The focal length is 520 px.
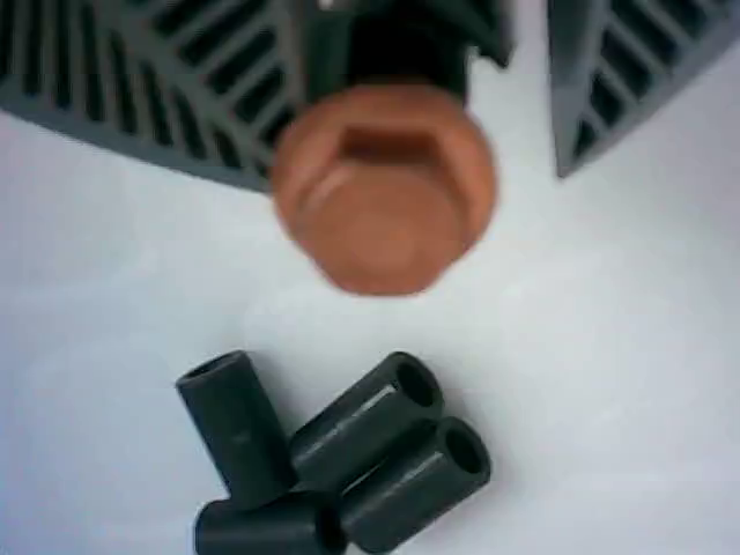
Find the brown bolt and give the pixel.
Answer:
(384, 186)

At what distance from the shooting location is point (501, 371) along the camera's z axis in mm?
257

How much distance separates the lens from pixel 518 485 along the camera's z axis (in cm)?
23.8

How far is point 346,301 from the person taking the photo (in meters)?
0.257

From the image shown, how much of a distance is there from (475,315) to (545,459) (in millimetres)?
75

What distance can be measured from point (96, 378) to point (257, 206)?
108mm

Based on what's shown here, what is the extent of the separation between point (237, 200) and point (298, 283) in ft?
0.179

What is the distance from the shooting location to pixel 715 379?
0.279 meters

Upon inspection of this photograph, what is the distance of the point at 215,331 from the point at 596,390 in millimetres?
188

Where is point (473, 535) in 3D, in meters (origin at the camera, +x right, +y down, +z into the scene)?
(0.045, 0.112, 0.226)

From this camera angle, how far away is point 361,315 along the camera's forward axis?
25.5 centimetres

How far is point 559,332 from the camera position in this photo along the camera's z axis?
0.272 meters

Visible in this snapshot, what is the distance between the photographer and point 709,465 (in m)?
0.259

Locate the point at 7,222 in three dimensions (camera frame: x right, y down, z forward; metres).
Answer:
(-0.166, -0.025, 0.240)

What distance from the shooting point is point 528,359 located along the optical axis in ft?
0.863
